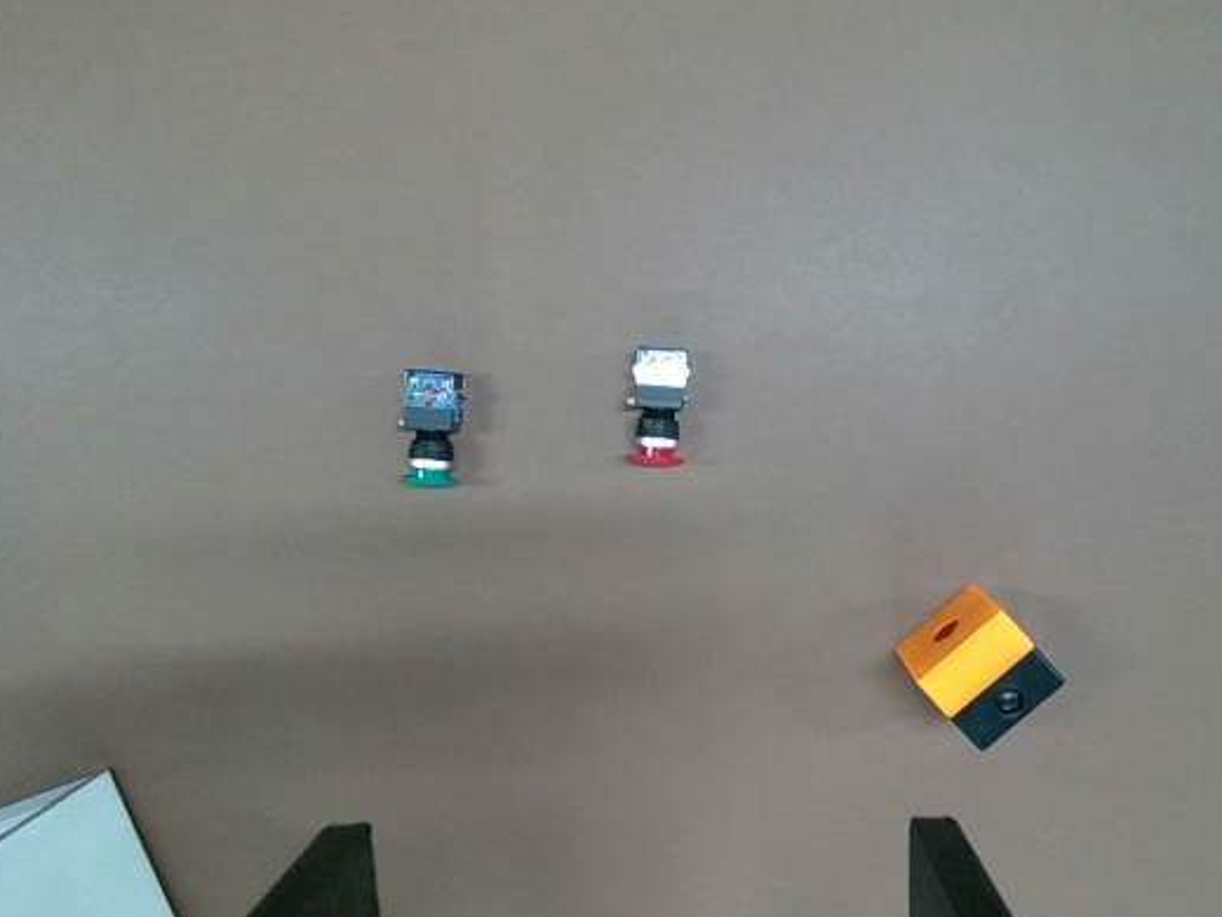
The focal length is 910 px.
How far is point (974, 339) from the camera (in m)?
0.619
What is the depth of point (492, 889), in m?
0.684
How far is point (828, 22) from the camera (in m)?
0.591
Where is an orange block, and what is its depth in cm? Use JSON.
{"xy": [962, 652], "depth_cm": 57.2}
